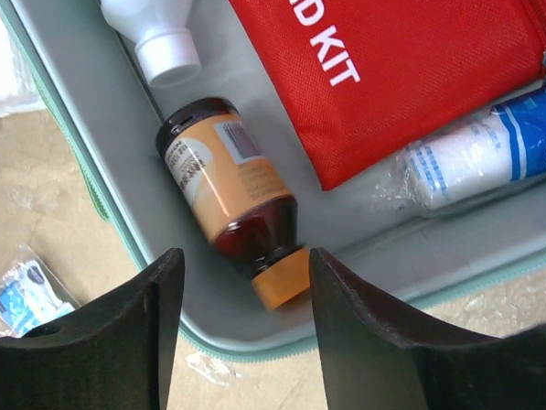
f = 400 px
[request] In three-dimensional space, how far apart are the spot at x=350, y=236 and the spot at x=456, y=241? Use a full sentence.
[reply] The distance of the spot at x=350, y=236 from the spot at x=456, y=241 is about 6.2 centimetres.
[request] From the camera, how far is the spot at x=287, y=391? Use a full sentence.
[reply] The range from the camera to the spot at x=287, y=391 is 24.5 centimetres.
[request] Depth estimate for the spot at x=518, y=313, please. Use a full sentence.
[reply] The spot at x=518, y=313 is at a depth of 21.2 centimetres.
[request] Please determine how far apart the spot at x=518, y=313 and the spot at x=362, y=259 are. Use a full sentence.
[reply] The distance separating the spot at x=518, y=313 and the spot at x=362, y=259 is roughly 9.1 centimetres.
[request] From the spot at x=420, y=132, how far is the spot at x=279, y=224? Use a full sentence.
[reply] Going straight from the spot at x=420, y=132 to the spot at x=279, y=224 covers 7.6 centimetres.
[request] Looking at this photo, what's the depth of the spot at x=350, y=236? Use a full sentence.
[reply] Relative to the camera, the spot at x=350, y=236 sits at a depth of 21.4 centimetres.
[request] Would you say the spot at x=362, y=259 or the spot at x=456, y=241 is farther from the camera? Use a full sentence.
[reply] Of the two, the spot at x=362, y=259 and the spot at x=456, y=241, the farther is the spot at x=362, y=259.
